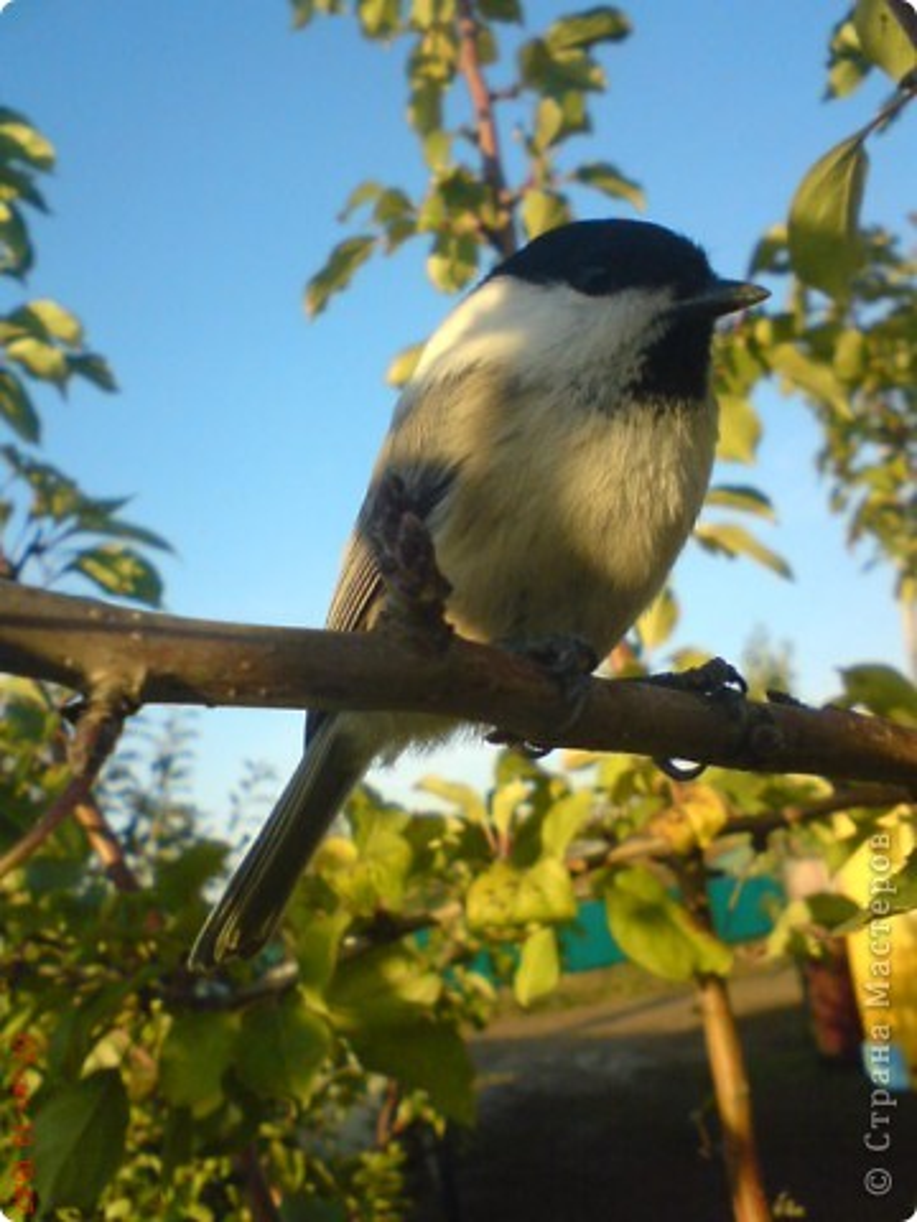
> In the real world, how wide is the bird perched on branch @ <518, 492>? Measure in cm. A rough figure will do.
4 centimetres.
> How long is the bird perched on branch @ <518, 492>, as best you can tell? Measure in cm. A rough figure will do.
11 centimetres.
